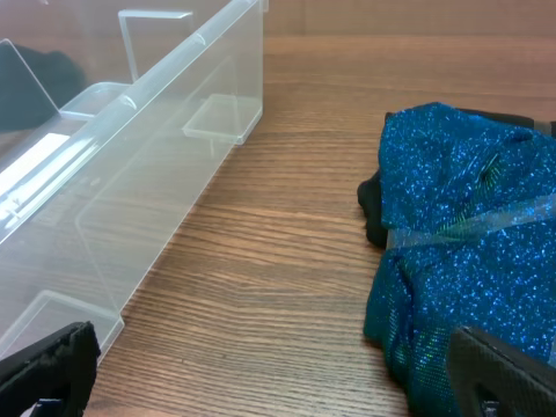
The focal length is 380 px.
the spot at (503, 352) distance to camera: 76 mm
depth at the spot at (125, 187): 202 mm
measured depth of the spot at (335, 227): 297 mm
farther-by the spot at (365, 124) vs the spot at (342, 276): 128 mm
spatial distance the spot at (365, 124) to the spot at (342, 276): 192 mm
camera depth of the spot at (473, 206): 198 mm
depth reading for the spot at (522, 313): 167 mm
